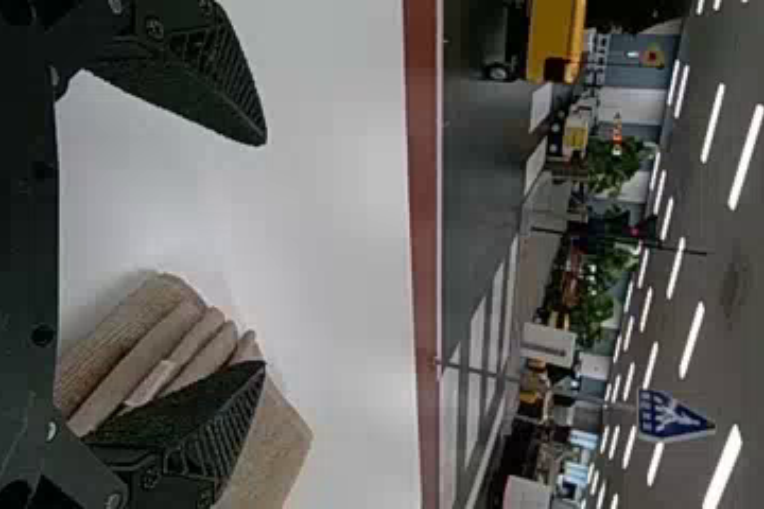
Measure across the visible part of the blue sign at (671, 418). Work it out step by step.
True span ≈ 52.0 cm
Edge pixels: (638, 414), (714, 423)
Span in the image = √((714 - 638)² + (423 - 414)²) = 77 px
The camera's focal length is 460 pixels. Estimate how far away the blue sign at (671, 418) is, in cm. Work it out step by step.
Distance = focal length · true span / span in the image = 460 · 52.0 / 77 = 310.6 cm
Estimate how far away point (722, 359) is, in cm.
530.8
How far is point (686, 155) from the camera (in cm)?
929.5
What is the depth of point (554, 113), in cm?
867.5
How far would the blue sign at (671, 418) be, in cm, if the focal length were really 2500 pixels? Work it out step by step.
Distance = focal length · true span / span in the image = 2500 · 52.0 / 77 = 1688.3 cm
